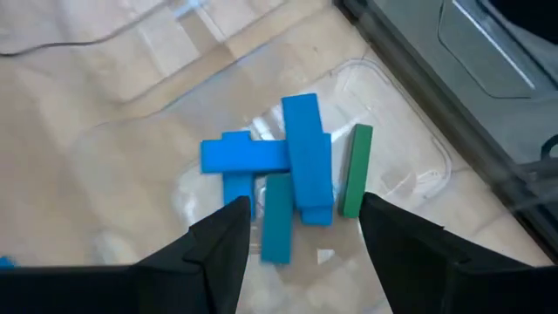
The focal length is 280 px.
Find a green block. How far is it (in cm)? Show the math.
Location: (357, 156)
Edges: (349, 217), (361, 125)
Span in the image = √((361 − 349)² + (217 − 125)²) = 93 px
Physical span ≈ 7.5 cm
Depth = focal length × physical span / span in the image = 280 × 7.5 / 93 = 22.6 cm
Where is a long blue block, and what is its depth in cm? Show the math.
Location: (280, 201)
Edges: (275, 262), (280, 173)
Span in the image = √((280 − 275)² + (262 − 173)²) = 89 px
Physical span ≈ 7.1 cm
Depth = focal length × physical span / span in the image = 280 × 7.1 / 89 = 22.3 cm
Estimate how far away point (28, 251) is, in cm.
24.8
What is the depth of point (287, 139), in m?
0.230
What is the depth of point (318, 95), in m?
0.267
